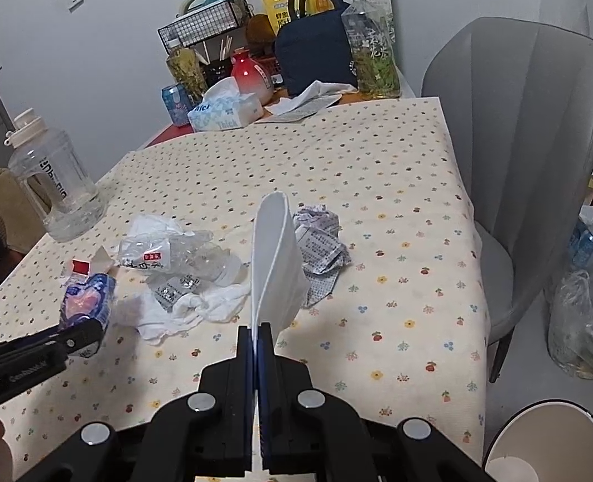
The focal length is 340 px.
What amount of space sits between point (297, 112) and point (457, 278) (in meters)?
0.51

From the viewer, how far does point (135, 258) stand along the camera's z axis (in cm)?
26.1

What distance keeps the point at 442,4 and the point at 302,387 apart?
110.6cm

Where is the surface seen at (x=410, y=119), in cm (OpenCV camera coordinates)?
(19.4, -20.0, 52.3)

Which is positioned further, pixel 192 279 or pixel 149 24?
pixel 149 24

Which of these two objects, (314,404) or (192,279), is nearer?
(314,404)

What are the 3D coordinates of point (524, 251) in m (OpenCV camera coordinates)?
(0.437, 0.018, 0.546)

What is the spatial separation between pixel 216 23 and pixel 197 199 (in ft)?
2.23

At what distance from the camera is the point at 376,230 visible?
328 millimetres

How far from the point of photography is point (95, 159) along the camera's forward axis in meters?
1.38

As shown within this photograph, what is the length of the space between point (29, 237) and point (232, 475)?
790 mm

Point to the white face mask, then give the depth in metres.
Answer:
[276,254], 0.140 metres

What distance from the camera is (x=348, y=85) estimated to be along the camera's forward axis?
27.12 inches

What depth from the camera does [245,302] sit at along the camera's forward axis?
0.959 feet

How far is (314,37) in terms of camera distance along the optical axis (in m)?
0.64

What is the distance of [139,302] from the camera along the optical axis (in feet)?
1.02

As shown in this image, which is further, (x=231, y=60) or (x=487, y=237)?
(x=231, y=60)

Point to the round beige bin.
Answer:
(549, 464)

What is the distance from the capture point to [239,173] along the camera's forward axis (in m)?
0.50
